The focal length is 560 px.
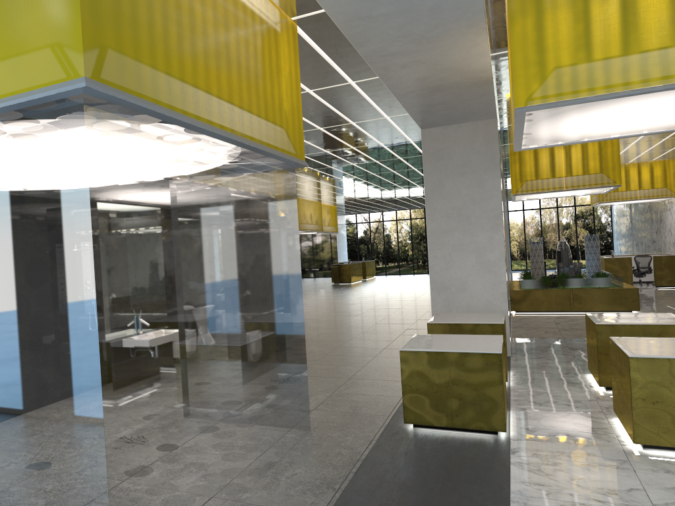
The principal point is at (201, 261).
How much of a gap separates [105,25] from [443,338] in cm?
699

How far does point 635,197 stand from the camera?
26.4 meters

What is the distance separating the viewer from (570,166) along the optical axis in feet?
60.9

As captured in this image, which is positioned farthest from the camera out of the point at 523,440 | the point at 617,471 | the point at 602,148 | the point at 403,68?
the point at 602,148

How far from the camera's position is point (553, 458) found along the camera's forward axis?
6.65 m

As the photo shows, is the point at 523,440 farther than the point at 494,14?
No

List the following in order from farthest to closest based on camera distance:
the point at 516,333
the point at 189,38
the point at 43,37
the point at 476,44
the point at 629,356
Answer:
1. the point at 516,333
2. the point at 476,44
3. the point at 629,356
4. the point at 189,38
5. the point at 43,37

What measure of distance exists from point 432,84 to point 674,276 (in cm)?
2414

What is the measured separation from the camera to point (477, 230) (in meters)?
12.9

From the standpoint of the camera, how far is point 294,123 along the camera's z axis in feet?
25.9

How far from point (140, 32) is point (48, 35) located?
83 centimetres

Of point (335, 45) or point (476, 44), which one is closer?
point (476, 44)

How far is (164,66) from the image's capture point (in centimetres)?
493

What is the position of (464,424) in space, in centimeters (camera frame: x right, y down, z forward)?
(356, 221, 761)

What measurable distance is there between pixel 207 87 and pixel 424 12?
304cm

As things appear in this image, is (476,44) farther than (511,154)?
No

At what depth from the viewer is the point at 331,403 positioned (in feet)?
31.5

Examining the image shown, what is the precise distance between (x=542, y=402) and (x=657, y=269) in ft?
76.1

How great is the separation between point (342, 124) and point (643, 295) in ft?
57.8

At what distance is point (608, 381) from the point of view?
9.28m

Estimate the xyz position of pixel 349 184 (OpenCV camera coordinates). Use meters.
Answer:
(7.57, -3.92, 28.68)

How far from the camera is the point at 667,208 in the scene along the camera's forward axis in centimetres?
2825

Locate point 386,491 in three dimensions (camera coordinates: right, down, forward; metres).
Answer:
(1.98, 2.47, 6.02)
